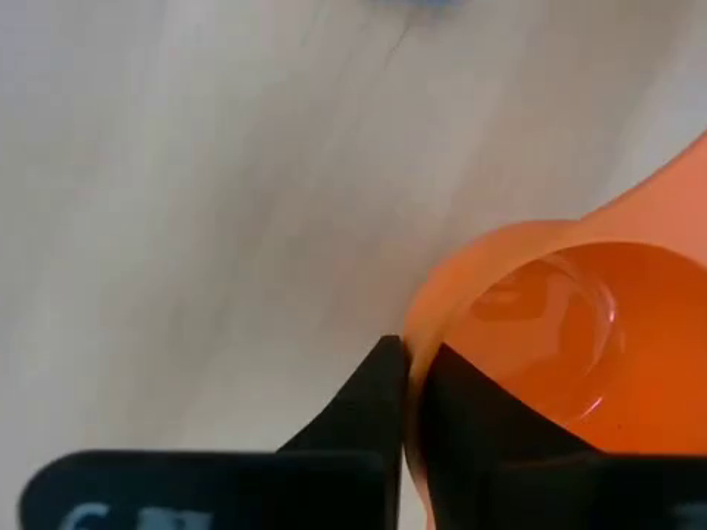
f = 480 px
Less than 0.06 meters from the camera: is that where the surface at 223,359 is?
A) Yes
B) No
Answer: B) No
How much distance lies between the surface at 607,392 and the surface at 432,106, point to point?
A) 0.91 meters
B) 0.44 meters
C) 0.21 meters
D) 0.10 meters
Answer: D) 0.10 meters
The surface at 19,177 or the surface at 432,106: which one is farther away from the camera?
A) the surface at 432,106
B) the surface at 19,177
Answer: A) the surface at 432,106
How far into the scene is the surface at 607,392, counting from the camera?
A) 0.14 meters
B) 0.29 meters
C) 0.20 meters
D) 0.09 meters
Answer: A) 0.14 meters
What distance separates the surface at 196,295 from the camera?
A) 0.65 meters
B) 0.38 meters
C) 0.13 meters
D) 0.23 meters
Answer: C) 0.13 meters
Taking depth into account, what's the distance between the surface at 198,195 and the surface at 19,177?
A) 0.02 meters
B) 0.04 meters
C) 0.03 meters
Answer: B) 0.04 meters
